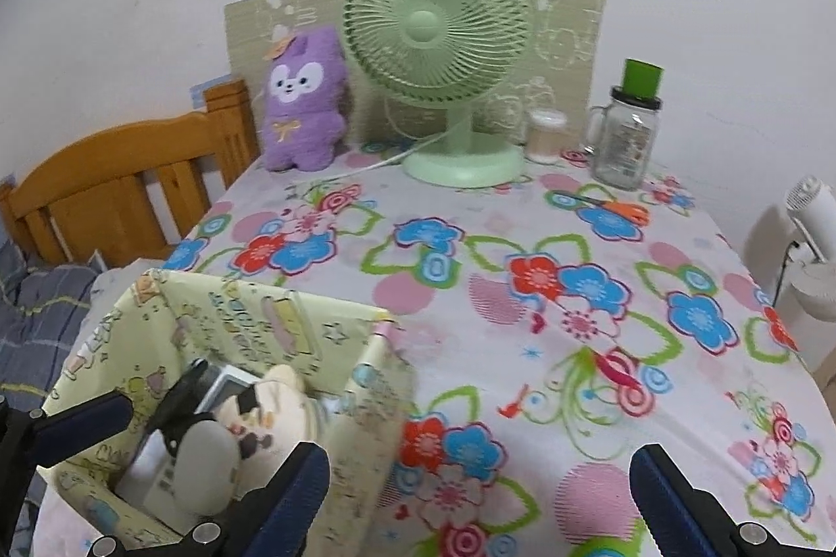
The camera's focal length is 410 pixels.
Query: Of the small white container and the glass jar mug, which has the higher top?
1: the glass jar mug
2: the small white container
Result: 1
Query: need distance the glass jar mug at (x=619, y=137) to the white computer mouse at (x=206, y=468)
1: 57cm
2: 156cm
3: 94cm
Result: 1
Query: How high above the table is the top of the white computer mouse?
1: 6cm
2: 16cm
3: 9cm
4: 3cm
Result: 1
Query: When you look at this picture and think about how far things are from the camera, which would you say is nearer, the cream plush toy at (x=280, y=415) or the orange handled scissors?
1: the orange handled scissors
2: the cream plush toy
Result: 2
